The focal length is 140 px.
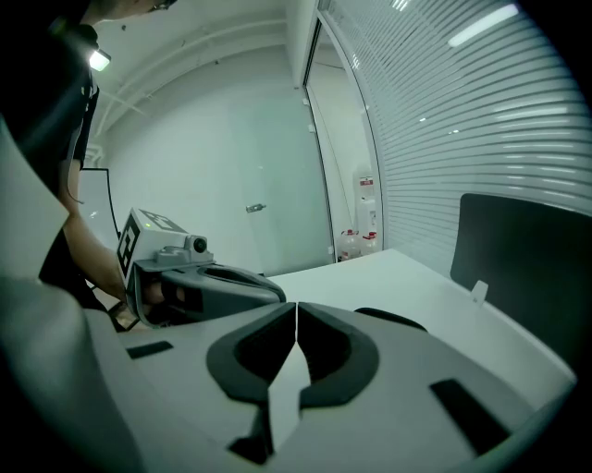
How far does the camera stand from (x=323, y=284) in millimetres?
448

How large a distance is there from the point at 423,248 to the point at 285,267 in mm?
1382

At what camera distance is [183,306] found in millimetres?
101

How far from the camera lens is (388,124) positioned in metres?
0.40

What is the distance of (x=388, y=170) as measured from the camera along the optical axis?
495 millimetres

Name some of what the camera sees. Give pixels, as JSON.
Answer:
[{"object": "case", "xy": [394, 322]}]

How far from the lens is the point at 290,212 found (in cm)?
145.9

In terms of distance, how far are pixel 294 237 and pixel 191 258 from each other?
138.2cm

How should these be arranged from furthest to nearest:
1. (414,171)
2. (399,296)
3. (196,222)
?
(196,222) > (414,171) > (399,296)

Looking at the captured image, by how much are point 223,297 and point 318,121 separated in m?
1.90

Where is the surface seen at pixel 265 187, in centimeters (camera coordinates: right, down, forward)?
(-31.4, -50.4, 138.5)

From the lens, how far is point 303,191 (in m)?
1.41

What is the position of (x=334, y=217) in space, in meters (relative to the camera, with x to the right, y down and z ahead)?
(0.447, -0.211, 1.593)

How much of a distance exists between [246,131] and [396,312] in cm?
178.1

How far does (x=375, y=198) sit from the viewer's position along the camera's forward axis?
61.5 cm

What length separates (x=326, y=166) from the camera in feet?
4.82

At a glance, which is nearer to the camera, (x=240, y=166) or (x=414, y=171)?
(x=414, y=171)

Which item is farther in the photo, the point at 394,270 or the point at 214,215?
the point at 214,215
